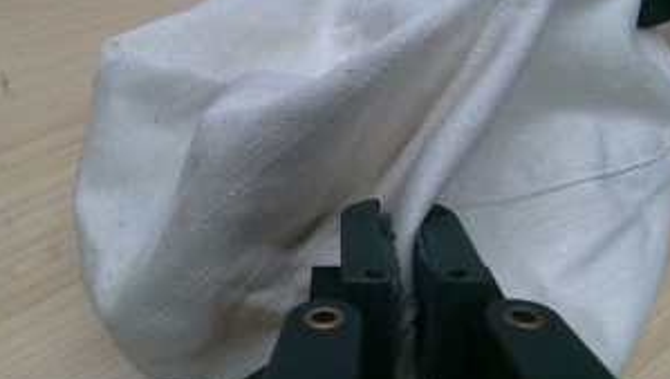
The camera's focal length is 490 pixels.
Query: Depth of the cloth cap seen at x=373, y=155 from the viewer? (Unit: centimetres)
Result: About 11.8 centimetres from the camera.
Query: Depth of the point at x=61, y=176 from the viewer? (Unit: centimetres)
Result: About 20.1 centimetres from the camera.
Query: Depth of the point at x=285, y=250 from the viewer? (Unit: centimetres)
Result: About 12.2 centimetres from the camera.
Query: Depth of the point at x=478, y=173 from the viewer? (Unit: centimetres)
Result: About 16.6 centimetres from the camera.
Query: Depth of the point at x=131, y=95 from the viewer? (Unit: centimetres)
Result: About 13.4 centimetres from the camera.
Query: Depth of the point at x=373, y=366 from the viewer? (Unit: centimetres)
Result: About 7.9 centimetres from the camera.
